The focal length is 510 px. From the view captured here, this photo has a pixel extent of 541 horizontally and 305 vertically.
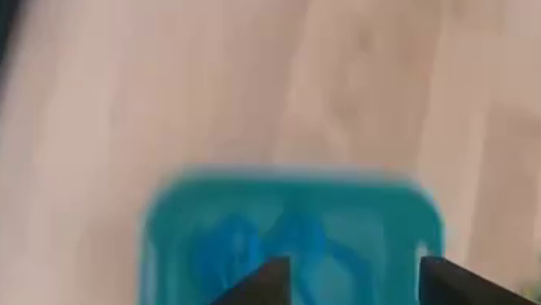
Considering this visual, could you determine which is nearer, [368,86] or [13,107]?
[13,107]

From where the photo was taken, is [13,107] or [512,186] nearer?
[13,107]

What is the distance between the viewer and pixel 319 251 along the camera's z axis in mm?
306

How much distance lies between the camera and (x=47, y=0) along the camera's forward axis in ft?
1.03

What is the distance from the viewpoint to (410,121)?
0.34m

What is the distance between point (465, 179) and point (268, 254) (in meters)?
0.15

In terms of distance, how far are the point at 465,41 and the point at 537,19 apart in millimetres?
64

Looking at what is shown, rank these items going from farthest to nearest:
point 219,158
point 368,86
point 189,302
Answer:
point 368,86
point 219,158
point 189,302

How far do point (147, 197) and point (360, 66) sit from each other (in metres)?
0.16

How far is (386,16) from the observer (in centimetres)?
34.7

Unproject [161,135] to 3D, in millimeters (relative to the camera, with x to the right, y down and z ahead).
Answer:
(-64, -9, 309)

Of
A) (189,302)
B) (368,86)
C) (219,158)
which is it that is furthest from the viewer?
(368,86)

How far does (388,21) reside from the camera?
0.35 metres

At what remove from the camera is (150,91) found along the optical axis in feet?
1.03

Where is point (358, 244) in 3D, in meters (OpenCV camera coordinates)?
(0.056, 0.058, 0.311)

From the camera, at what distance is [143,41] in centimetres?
31.8

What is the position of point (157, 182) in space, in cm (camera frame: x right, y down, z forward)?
(-6.6, 1.8, 30.4)

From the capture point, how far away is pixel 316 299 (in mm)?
302

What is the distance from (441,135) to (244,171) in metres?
0.14

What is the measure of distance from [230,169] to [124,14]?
0.11 metres

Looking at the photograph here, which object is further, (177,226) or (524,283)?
(524,283)

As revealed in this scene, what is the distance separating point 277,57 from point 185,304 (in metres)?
0.16

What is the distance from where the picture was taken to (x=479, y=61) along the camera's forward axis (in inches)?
13.89
